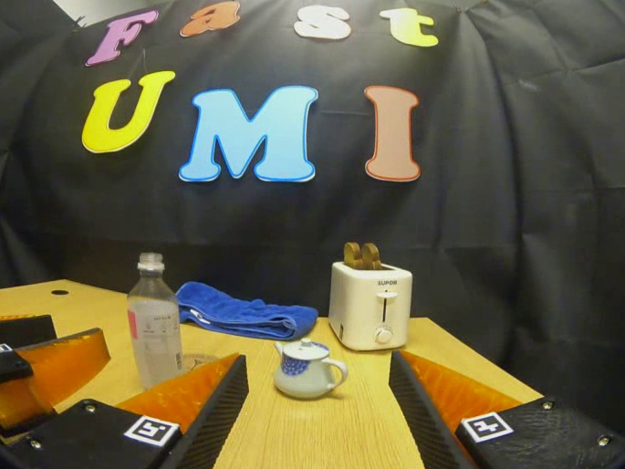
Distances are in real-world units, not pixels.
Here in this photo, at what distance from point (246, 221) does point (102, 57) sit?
87.9 cm

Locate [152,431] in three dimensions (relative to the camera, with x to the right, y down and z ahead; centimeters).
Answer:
(-4.8, 6.7, 5.8)

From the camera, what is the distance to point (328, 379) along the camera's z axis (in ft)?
1.07

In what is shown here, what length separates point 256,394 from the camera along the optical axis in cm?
31.9

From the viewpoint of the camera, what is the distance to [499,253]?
608 millimetres

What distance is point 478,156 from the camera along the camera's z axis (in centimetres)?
69.7

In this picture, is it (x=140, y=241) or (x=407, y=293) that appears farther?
(x=140, y=241)

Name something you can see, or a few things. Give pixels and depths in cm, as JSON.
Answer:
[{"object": "bottle", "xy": [155, 333], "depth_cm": 25.7}, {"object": "black cloth wall", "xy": [551, 170], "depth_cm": 50.3}]

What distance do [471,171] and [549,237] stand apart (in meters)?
0.31

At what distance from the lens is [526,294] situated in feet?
1.71

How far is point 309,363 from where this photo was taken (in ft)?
1.04

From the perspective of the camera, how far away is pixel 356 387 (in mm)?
352

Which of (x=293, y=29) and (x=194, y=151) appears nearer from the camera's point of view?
(x=194, y=151)

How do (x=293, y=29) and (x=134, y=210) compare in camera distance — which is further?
(x=293, y=29)

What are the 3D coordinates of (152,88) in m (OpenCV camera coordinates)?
(-0.458, -0.471, 0.646)

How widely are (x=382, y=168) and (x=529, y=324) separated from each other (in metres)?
0.57

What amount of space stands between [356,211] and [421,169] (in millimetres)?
229

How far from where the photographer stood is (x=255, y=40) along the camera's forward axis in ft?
2.29
